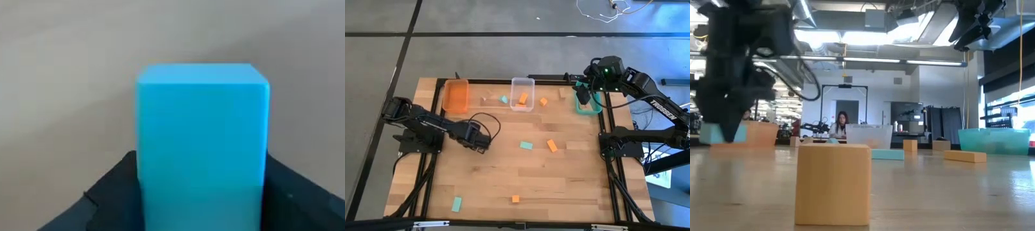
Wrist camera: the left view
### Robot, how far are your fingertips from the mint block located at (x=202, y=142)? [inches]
1.3 inches

